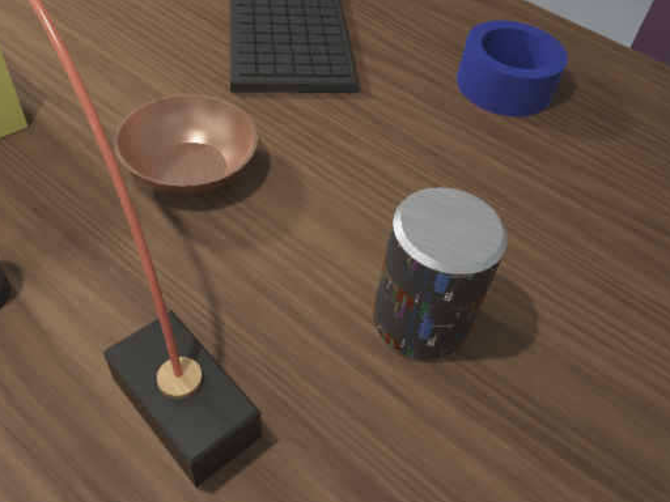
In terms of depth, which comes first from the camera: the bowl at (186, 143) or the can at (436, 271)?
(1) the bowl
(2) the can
(2)
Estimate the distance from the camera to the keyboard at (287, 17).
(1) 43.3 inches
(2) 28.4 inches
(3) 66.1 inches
(2)
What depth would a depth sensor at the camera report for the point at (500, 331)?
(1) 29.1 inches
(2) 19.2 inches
(2)
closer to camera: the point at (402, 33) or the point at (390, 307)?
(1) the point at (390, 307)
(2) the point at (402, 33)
(1)
